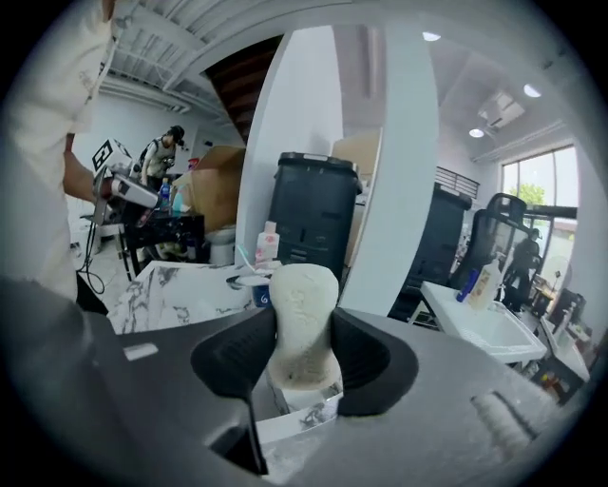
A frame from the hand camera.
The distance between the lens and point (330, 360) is 3.6 inches.
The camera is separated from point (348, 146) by 73.8 inches.
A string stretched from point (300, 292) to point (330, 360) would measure 2.4 inches.
